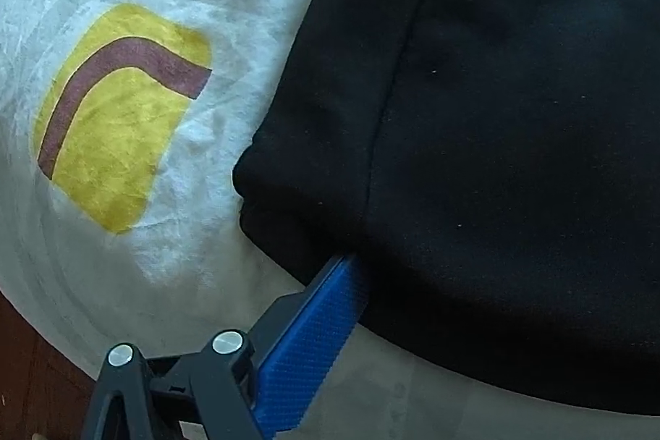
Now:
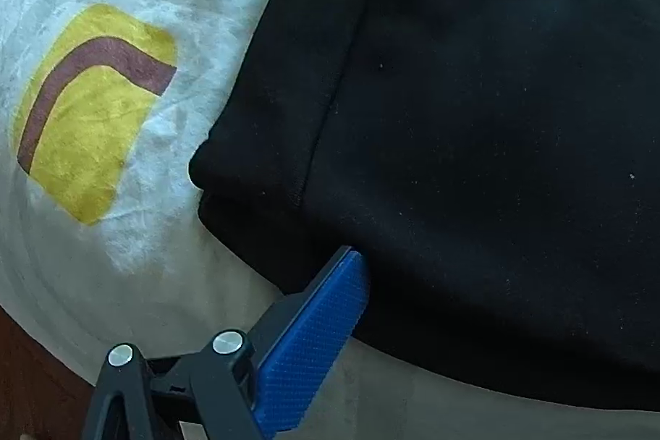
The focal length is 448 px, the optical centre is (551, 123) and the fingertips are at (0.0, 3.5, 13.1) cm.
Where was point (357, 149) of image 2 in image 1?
[414, 159]
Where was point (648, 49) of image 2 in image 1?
out of view
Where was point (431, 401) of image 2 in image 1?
[486, 413]
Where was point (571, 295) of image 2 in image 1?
[628, 306]
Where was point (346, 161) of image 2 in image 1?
[403, 171]
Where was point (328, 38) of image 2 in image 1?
[378, 42]
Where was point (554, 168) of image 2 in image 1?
[610, 178]
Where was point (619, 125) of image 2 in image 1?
out of view
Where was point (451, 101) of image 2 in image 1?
[507, 108]
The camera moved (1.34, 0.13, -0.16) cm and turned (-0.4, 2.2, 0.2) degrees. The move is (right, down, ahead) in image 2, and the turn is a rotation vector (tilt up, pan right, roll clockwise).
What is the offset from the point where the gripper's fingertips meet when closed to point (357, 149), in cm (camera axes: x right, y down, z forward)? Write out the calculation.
Match in image 1: (414, 159)
Lens distortion: too large to triangulate
Estimated depth ≈ 12.8 cm
Right of the camera ≈ -5.9 cm
Down from the camera ≈ 0.8 cm
From the fingertips = (right, down, depth) − fingertips = (-5.9, 0.8, 12.8) − (0.0, 3.5, 13.1) = (-5.9, -2.7, -0.3) cm
Would the fingertips close on that exact spot? no
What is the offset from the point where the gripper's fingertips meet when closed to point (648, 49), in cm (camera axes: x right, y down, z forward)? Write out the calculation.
Match in image 1: out of view, so can't triangulate
Estimated depth ≈ 20.0 cm
Right of the camera ≈ 4.5 cm
Down from the camera ≈ -3.4 cm
From the fingertips = (right, down, depth) − fingertips = (4.5, -3.4, 20.0) − (0.0, 3.5, 13.1) = (4.5, -6.9, 6.9) cm
Would the fingertips close on that exact spot? no
